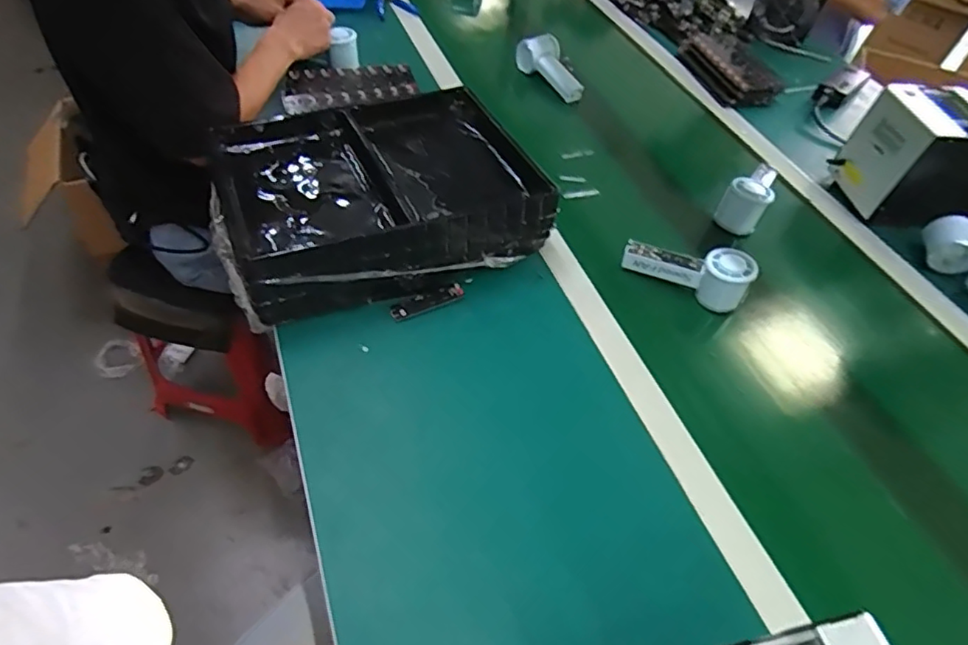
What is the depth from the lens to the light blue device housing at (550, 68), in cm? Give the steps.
Edges: (531, 37), (568, 104)
Real span parallel to the image plane ~ 13.5 cm
Span in the image = sqrt((568 - 531)**2 + (104 - 37)**2) = 77 px
Focal length ~ 580 px
Depth = focal length * real span / span in the image = 580 * 13.5 / 77 = 101.7 cm
